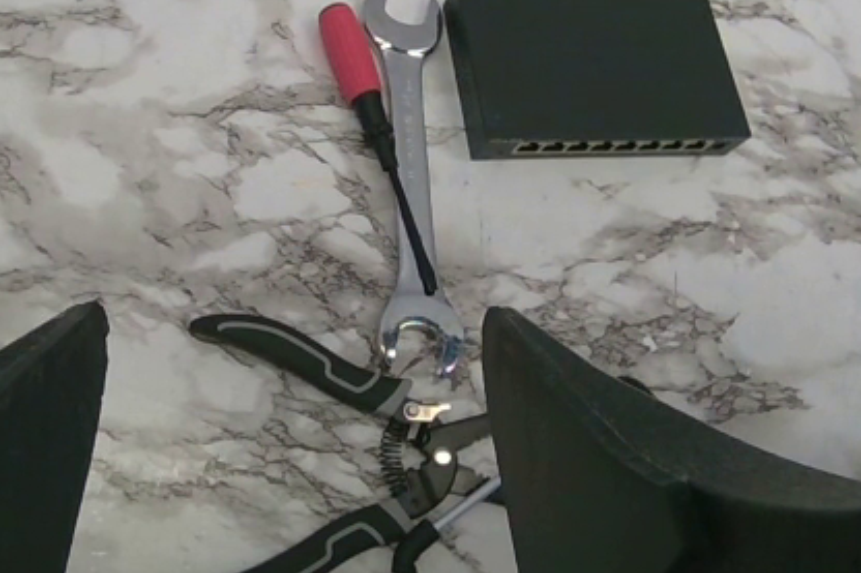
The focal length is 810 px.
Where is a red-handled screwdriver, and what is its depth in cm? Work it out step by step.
Position in the image: (348, 48)
Edge pixels: (334, 5), (430, 294)
Size in the image = √((430 − 334)² + (294 − 5)²) = 305 px
Real size ≈ 16.4 cm
Depth = focal length × real size ÷ size in the image = 810 × 16.4 ÷ 305 = 43.6 cm
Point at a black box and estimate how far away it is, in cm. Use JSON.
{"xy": [568, 69], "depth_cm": 44.0}
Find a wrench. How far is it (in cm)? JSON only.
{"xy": [402, 42], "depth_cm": 44.9}
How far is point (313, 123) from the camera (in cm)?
42.6
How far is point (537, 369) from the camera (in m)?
0.111
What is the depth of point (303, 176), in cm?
41.4
